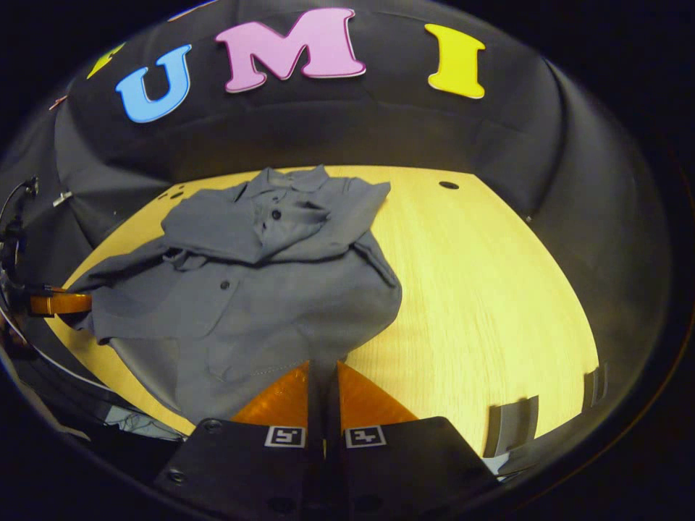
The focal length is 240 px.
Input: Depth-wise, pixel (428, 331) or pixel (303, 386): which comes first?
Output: pixel (303, 386)
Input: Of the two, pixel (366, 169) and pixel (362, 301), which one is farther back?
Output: pixel (366, 169)
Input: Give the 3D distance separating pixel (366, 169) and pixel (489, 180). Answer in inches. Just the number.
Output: 16.4
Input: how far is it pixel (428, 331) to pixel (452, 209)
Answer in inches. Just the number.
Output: 13.2
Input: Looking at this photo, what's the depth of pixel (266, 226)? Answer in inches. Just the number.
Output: 12.3
